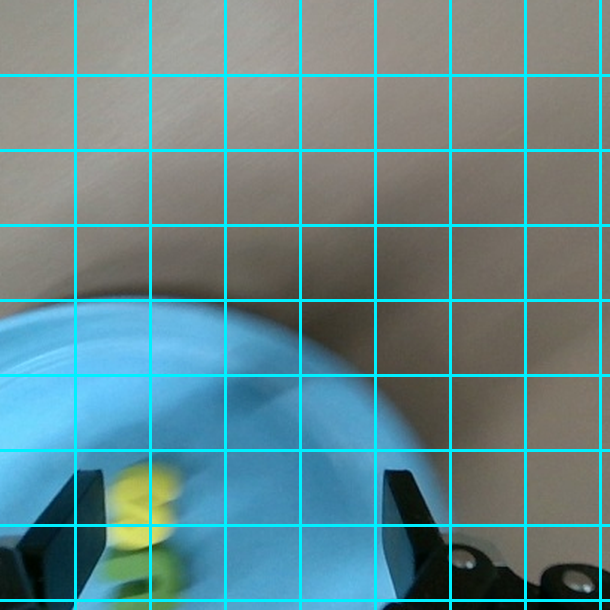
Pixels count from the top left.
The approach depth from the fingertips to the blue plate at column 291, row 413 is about 20 millimeters.
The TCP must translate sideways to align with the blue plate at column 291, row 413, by 14 millimeters to the right.
